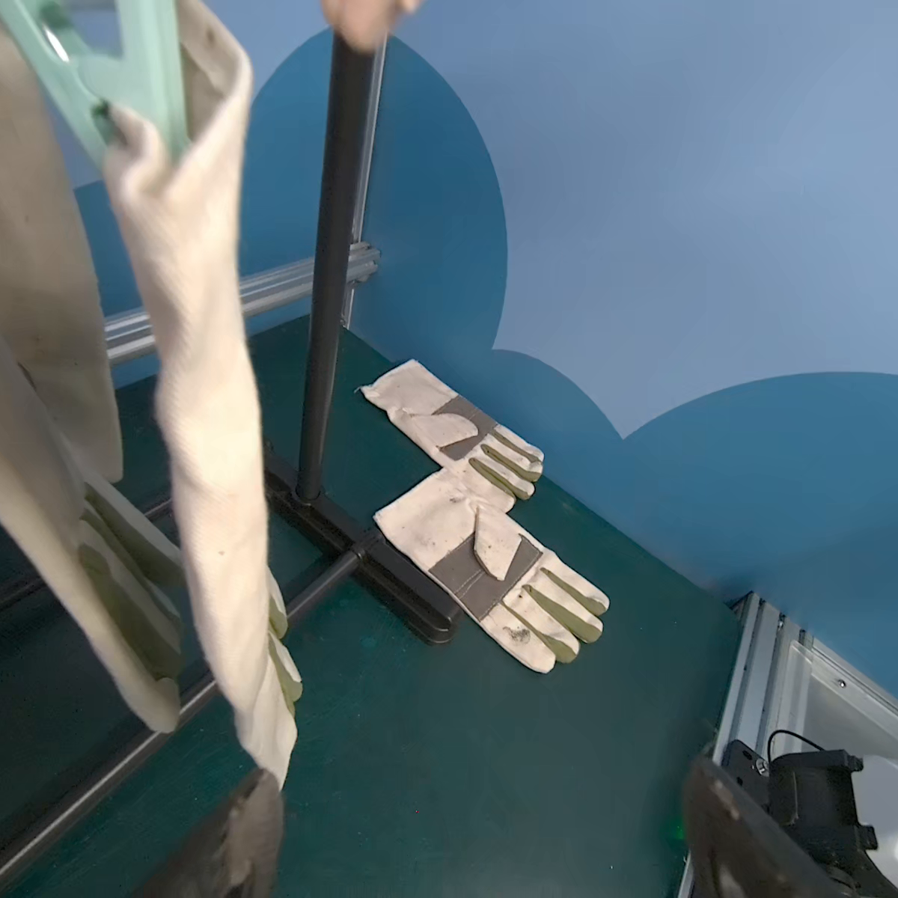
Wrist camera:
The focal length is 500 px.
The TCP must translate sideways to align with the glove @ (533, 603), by six centimetres right.
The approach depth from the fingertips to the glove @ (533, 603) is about thirty-six centimetres.
